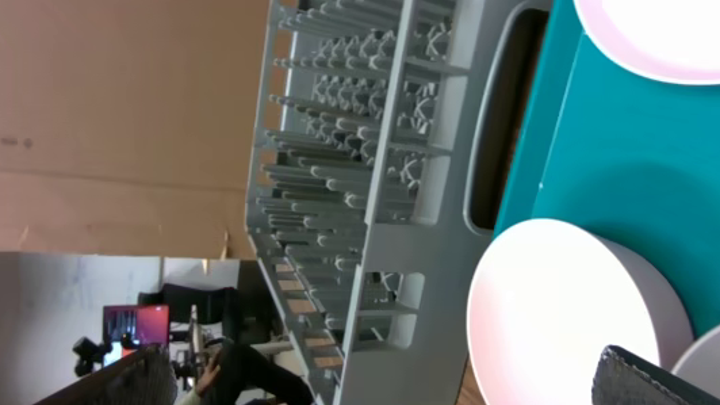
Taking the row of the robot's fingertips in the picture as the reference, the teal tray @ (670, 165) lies above it.
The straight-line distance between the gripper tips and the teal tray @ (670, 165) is 0.19 m.
